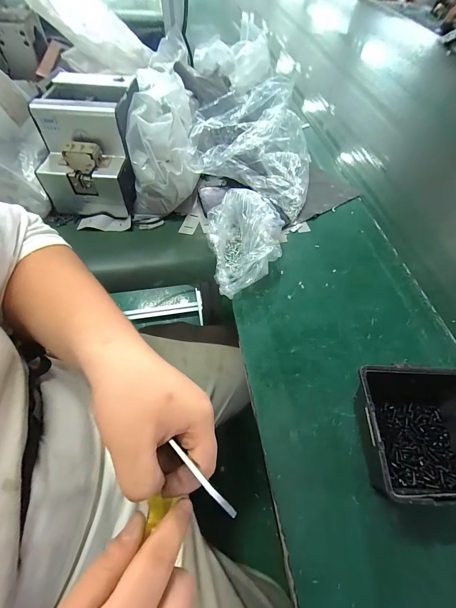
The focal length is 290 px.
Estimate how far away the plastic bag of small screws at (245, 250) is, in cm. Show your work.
Opposite edges: (232, 188), (232, 298)
Physical size ~ 16.6 cm
Size in the image = 298 - 188 = 110 px
Depth = focal length * physical size / size in the image = 290 * 16.6 / 110 = 43.8 cm
